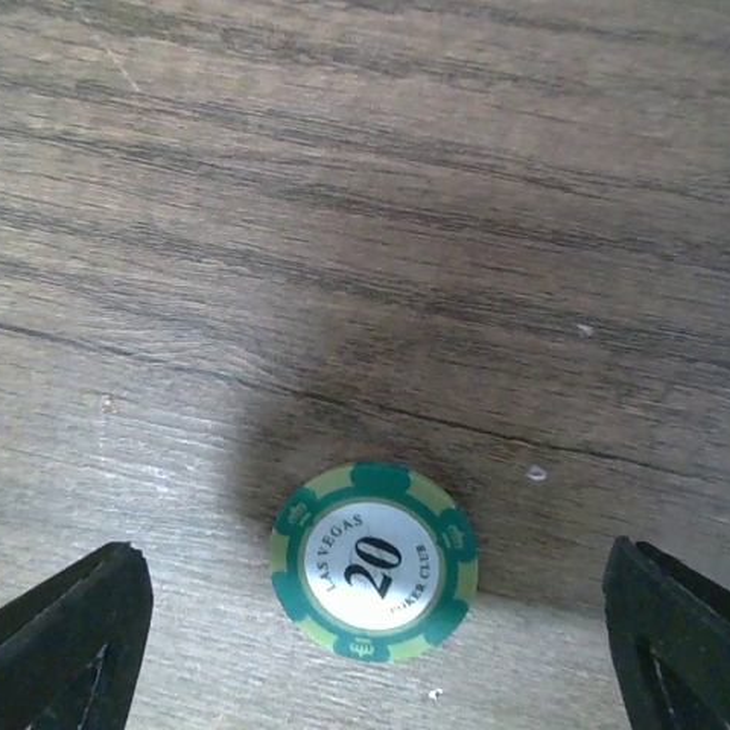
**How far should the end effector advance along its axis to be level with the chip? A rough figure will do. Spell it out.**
Fifteen millimetres.

